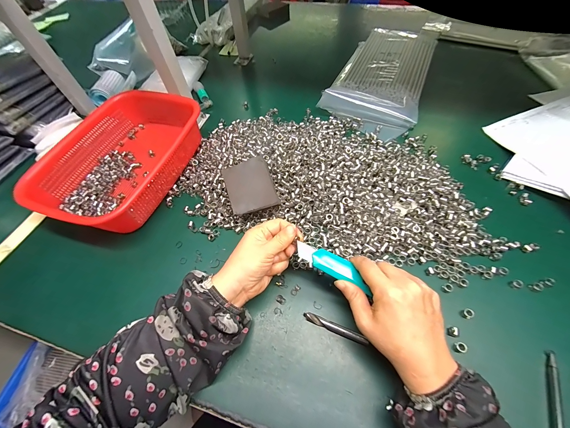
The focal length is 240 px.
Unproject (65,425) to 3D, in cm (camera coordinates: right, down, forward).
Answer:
(-18.0, 17.3, 19.7)

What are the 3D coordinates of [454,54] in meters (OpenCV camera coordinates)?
(0.476, -0.445, 0.673)

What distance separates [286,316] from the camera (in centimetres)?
30.9

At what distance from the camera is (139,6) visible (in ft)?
1.164

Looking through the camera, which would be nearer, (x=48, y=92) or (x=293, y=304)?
(x=293, y=304)

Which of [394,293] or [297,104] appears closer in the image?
[394,293]

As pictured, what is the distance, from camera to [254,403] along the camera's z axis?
261mm

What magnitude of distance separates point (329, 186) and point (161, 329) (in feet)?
0.951

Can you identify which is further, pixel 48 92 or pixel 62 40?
pixel 62 40

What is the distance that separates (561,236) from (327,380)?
0.396 m

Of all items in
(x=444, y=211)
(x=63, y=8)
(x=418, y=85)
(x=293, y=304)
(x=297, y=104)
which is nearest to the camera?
(x=293, y=304)

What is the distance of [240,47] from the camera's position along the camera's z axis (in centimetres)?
70.4

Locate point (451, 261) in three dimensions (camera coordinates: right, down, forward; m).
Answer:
(0.230, 0.065, 0.331)

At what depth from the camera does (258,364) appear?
0.924 feet

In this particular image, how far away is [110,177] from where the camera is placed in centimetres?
44.3

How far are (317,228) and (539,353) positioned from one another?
0.964 ft

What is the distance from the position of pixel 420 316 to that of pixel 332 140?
343 millimetres

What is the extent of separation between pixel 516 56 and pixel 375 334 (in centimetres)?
85.4

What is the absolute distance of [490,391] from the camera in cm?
19.9

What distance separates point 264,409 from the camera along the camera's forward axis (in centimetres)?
25.7

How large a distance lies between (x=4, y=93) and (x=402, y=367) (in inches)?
31.61

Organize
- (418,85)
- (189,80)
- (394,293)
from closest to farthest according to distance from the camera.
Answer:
(394,293)
(418,85)
(189,80)

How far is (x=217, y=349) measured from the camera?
9.88 inches
